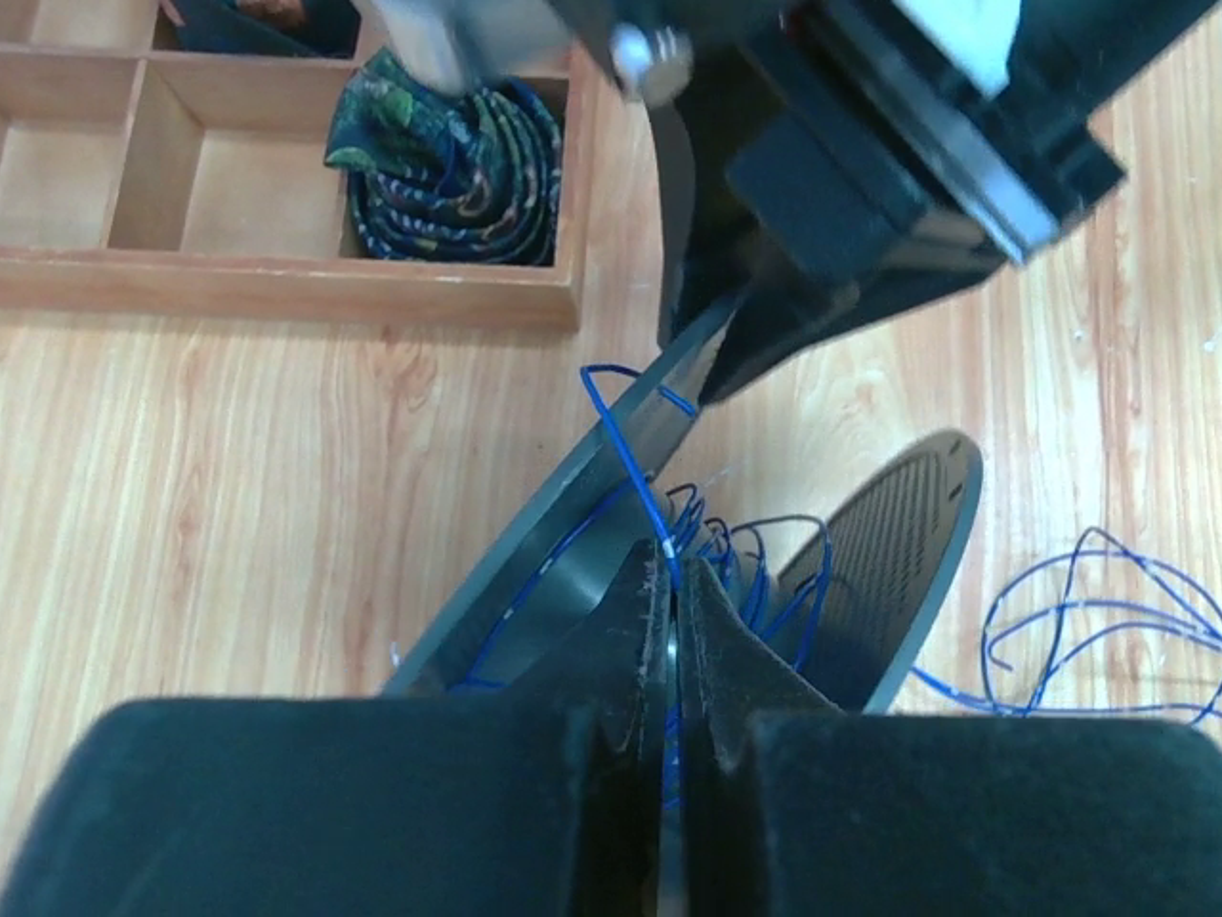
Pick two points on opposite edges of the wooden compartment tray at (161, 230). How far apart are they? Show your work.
Actual size ~ 10.1 cm
Edge pixels: (219, 316), (229, 57)
Size in the image = sqrt((229 - 219)**2 + (316 - 57)**2) = 259 px
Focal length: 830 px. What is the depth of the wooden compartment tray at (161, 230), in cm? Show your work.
Depth = focal length * actual size / size in the image = 830 * 10.1 / 259 = 32.4 cm
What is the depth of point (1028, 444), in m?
0.347
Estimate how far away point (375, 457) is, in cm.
33.7
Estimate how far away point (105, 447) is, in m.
0.333
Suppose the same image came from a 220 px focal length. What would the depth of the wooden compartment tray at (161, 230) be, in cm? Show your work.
Depth = focal length * actual size / size in the image = 220 * 10.1 / 259 = 8.6 cm
